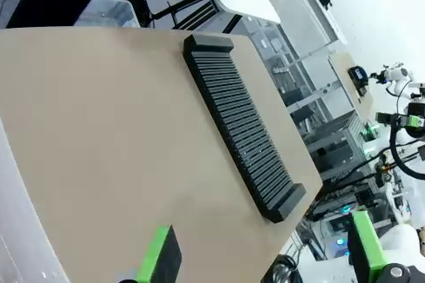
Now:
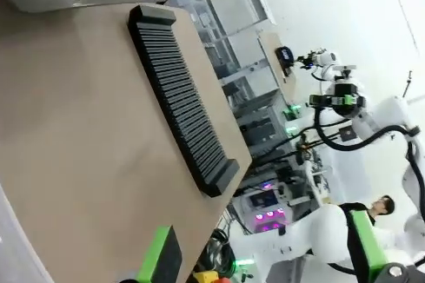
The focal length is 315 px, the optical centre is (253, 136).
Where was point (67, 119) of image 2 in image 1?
[118, 148]
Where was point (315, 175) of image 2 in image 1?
[395, 197]
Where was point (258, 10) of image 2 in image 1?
[328, 32]
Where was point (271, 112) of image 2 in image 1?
[348, 134]
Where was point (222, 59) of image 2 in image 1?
[296, 83]
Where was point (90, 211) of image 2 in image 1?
[140, 236]
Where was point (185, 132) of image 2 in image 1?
[246, 157]
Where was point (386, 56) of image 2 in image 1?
out of view
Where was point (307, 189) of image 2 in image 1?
[388, 212]
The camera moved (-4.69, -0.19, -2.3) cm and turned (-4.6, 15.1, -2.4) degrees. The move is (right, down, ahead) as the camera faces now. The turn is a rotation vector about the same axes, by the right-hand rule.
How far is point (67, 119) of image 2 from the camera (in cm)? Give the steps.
In image 1: (118, 148)
Lens distortion: too large to triangulate
Depth: about 41.8 cm
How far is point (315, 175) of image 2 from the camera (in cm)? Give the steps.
In image 1: (395, 197)
Lens distortion: too large to triangulate
Depth: about 273.8 cm
